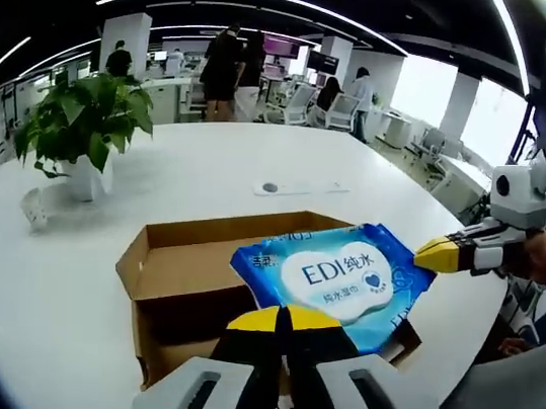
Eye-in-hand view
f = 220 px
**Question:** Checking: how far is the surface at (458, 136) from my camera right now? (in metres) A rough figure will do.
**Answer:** 3.1m

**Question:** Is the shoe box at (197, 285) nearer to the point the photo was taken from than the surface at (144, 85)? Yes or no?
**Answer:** yes

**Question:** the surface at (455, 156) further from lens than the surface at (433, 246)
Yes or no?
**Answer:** yes

